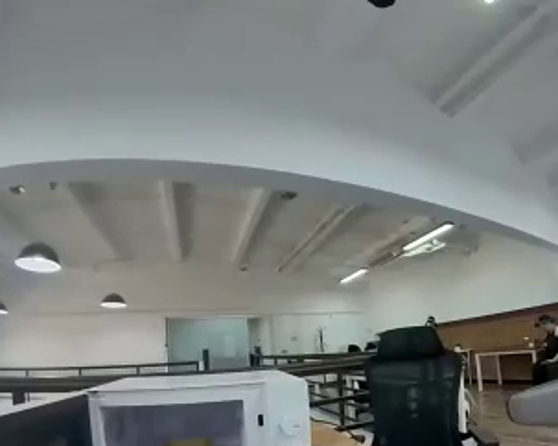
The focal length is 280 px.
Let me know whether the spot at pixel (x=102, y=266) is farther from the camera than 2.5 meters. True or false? true
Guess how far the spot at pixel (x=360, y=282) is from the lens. It's 5.34 meters away.
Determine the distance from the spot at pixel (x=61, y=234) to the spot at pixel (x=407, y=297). roughly 6.53 meters
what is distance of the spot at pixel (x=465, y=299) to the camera The spot at pixel (x=465, y=299) sits about 4.35 meters away.
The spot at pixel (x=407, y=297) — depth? 4.96 meters, roughly.
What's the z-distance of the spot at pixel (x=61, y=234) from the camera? Roughly 4.36 meters.
